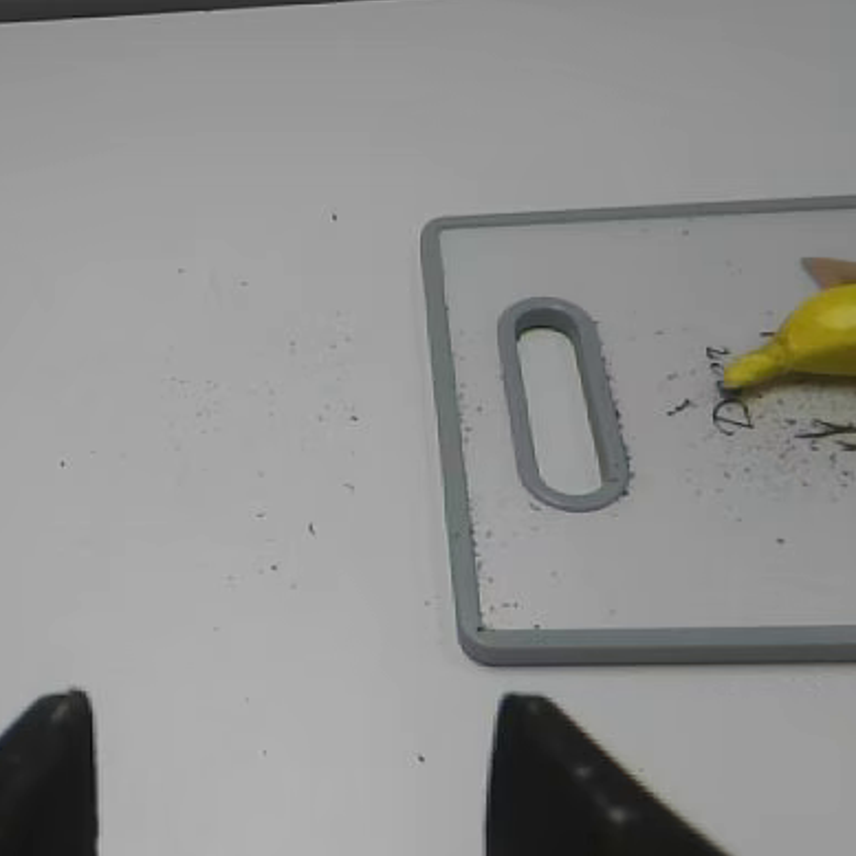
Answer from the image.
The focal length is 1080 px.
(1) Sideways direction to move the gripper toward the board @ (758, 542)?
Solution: right
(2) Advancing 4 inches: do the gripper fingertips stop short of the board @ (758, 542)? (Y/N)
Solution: Y
